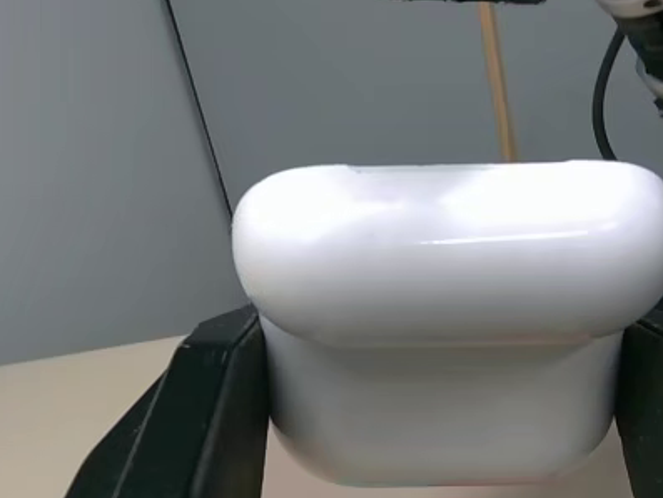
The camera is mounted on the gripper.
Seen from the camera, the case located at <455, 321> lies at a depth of 7 cm.
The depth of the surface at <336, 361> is 9 cm.
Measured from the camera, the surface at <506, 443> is 9 cm away.
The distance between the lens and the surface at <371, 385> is 9 cm.
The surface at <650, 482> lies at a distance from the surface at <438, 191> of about 5 cm.
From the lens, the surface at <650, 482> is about 8 cm away.
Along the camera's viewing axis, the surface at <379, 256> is 7 cm out.
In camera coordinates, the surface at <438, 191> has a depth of 7 cm.
